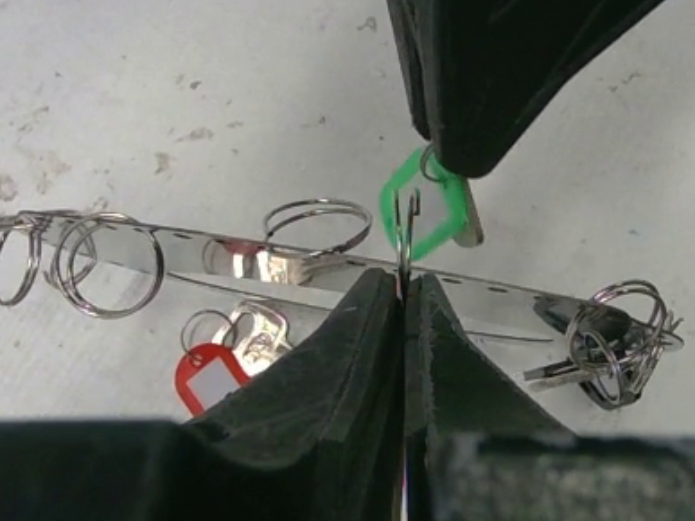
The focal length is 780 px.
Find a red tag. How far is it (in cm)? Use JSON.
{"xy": [209, 372], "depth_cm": 26.0}
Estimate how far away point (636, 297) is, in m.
0.280
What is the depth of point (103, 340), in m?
0.262
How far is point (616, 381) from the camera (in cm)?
27.0
